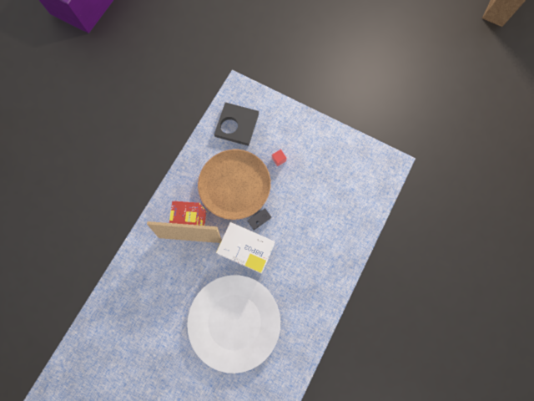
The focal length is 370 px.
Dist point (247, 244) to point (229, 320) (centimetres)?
21

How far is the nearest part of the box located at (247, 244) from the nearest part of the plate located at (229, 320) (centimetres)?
2

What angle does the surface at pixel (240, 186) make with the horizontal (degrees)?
0

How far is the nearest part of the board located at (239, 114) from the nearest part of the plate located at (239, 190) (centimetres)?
2

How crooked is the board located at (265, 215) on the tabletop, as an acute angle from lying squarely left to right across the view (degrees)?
35

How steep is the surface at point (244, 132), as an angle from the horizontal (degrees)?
0

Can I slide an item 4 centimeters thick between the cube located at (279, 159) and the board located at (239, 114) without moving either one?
yes

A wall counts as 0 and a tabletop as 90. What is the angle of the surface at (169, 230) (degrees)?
11

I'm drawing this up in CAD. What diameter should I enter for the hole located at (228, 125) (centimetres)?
5

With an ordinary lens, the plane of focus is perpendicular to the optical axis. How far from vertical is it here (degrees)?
77

